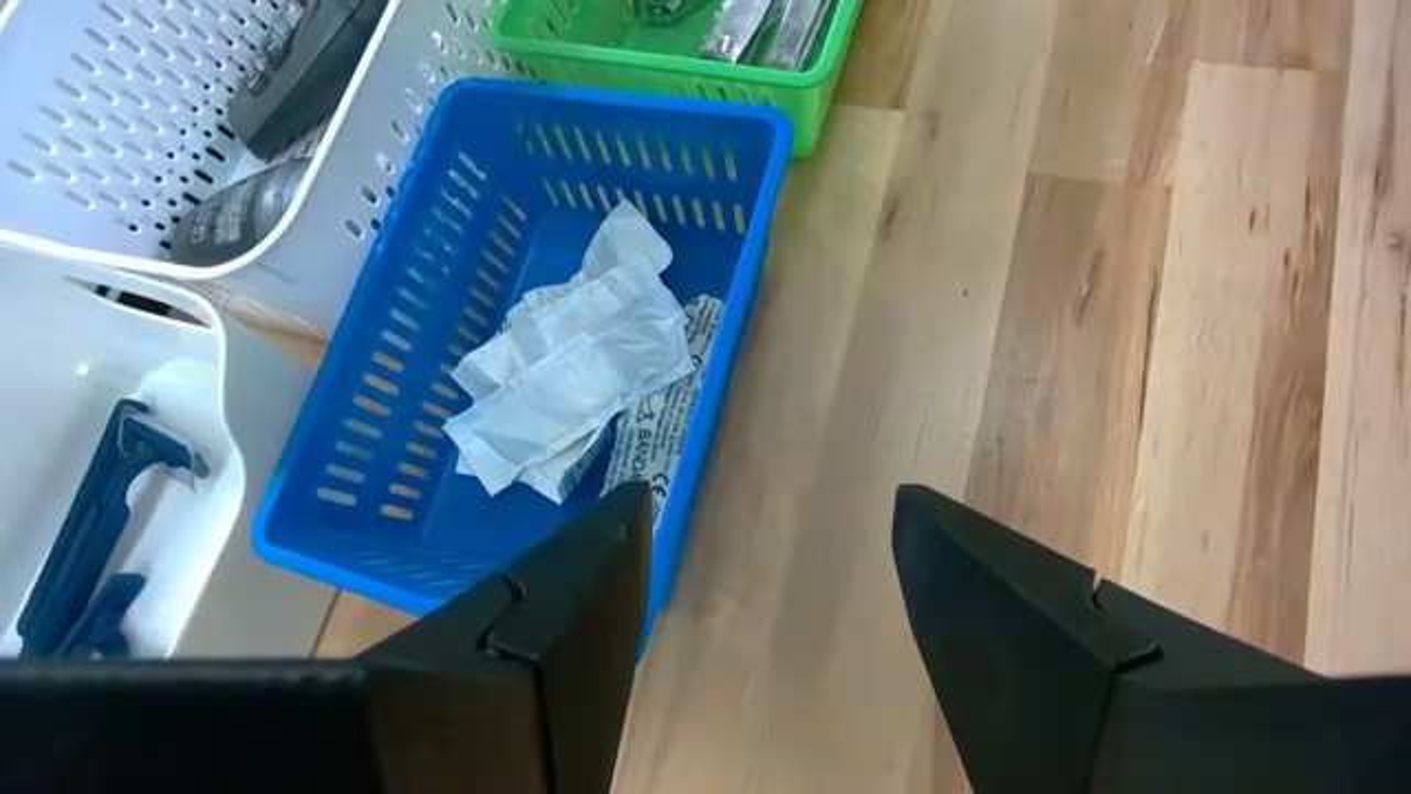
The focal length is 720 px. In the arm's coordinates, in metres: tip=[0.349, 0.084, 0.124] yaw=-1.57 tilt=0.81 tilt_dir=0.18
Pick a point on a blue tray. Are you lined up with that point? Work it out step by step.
Blue tray: at (353, 508)
Going straight down, the gripper lands at: (818, 628)
Offset right in the image ≈ -0.133 m
Offset up in the image ≈ 0.034 m
Image right, in the arm's axes = (cos(yaw), sin(yaw)) = (cos(-1.57), sin(-1.57)) = (0.001, -1.000)
Image up, in the arm's axes = (-sin(yaw), cos(yaw)) = (1.000, 0.001)
Move = offset right * image right + offset up * image up = -0.133 * (0.001, -1.000) + 0.034 * (1.000, 0.001) = (0.034, 0.133) m
New position = tip + move = (0.349, 0.084) + (0.034, 0.133) = (0.383, 0.217) m
Distance to move = sqrt(0.034^2 + 0.133^2) = 0.137 m
Lined up (within 0.02 m)? 0.137 >= 0.02, so no
